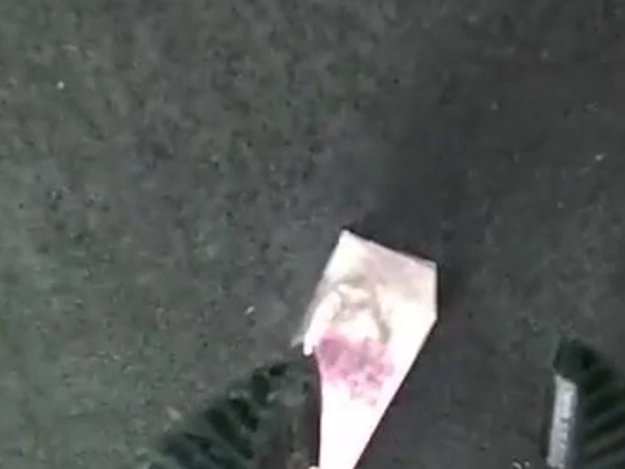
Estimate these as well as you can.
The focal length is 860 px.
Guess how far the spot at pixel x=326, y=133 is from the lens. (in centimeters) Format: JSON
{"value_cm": 12.9}
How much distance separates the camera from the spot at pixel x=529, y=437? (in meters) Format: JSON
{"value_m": 0.149}
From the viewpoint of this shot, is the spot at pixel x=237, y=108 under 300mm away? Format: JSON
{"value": true}
